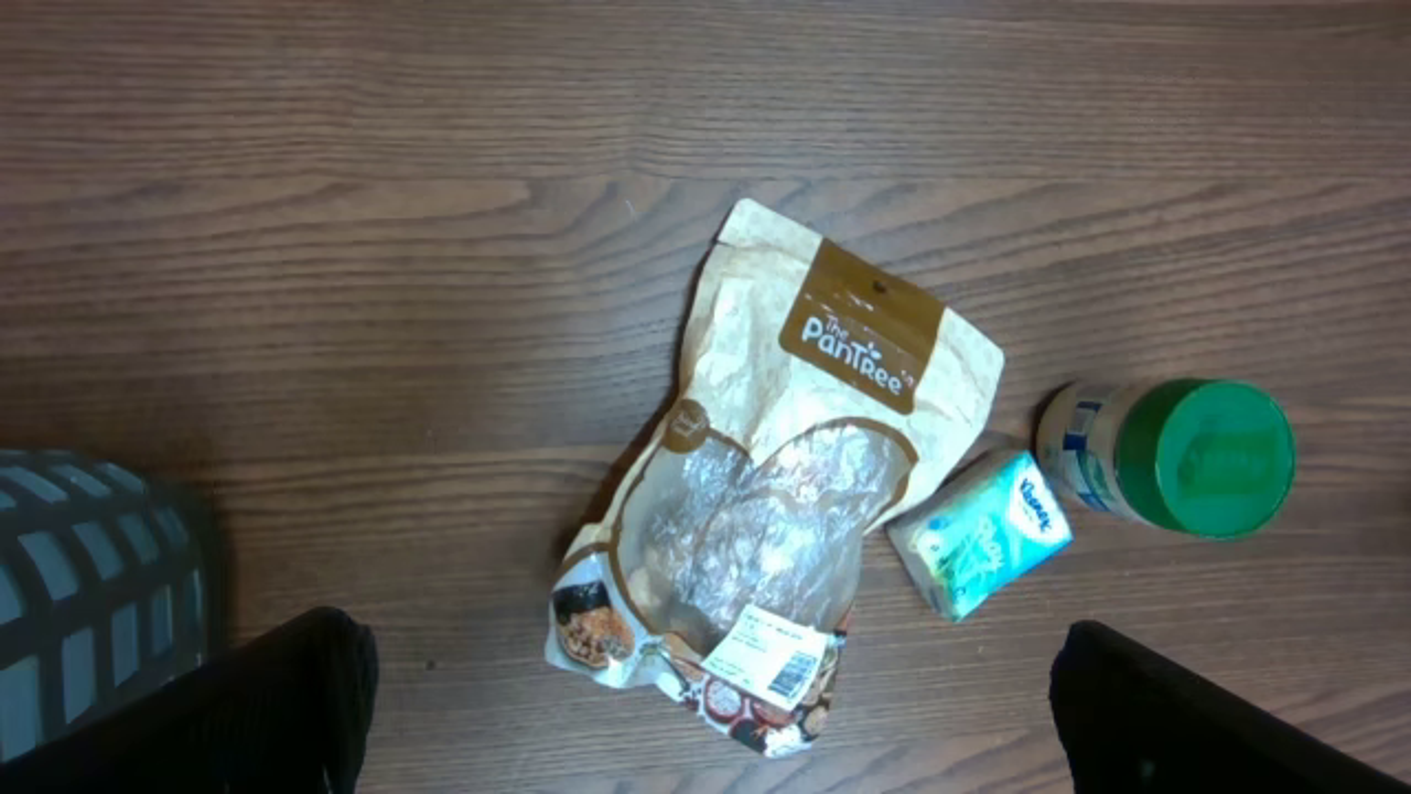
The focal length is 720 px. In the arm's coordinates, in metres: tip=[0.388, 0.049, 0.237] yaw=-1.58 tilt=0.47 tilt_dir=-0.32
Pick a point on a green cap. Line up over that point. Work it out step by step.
Green cap: pixel (1202, 462)
Going straight down, the gripper lands at: (627, 473)
Gap right in the picture: about 0.229 m
Gap up in the picture: about 0.010 m
Picture right, in the arm's axes = (cos(yaw), sin(yaw)) = (cos(-1.58), sin(-1.58)) = (-0.009, -1.000)
Picture up, in the arm's axes = (-sin(yaw), cos(yaw)) = (1.000, -0.009)
Move = gap right * picture right + gap up * picture up = 0.229 * (-0.009, -1.000) + 0.010 * (1.000, -0.009) = (0.008, -0.229) m
New position = tip + move = (0.388, 0.049) + (0.008, -0.229) = (0.396, -0.180) m
Distance to move = sqrt(0.008^2 + (-0.229)^2) = 0.229 m
Lined up before moving (within 0.02 m)? 0.229 >= 0.02, so no
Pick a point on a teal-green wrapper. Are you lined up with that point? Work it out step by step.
Teal-green wrapper: pixel (986, 528)
Going straight down, the gripper lands at: (627, 473)
Gap right in the picture: about 0.166 m
Gap up in the picture: about -0.025 m
Picture right, in the arm's axes = (cos(yaw), sin(yaw)) = (cos(-1.58), sin(-1.58)) = (-0.009, -1.000)
Picture up, in the arm's axes = (-sin(yaw), cos(yaw)) = (1.000, -0.009)
Move = gap right * picture right + gap up * picture up = 0.166 * (-0.009, -1.000) + (-0.025) * (1.000, -0.009) = (-0.026, -0.166) m
New position = tip + move = (0.388, 0.049) + (-0.026, -0.166) = (0.362, -0.117) m
Distance to move = sqrt((-0.026)^2 + (-0.166)^2) = 0.168 m
Lined up (within 0.02 m)? 0.168 >= 0.02, so no
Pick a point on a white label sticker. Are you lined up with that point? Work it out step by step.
White label sticker: pixel (766, 658)
Going straight down, the gripper lands at: (627, 473)
Gap right in the picture: about 0.060 m
Gap up in the picture: about -0.077 m
Picture right, in the arm's axes = (cos(yaw), sin(yaw)) = (cos(-1.58), sin(-1.58)) = (-0.009, -1.000)
Picture up, in the arm's axes = (-sin(yaw), cos(yaw)) = (1.000, -0.009)
Move = gap right * picture right + gap up * picture up = 0.060 * (-0.009, -1.000) + (-0.077) * (1.000, -0.009) = (-0.078, -0.059) m
New position = tip + move = (0.388, 0.049) + (-0.078, -0.059) = (0.310, -0.010) m
Distance to move = sqrt((-0.078)^2 + (-0.059)^2) = 0.098 m
Lined up (within 0.02 m)? 0.098 >= 0.02, so no
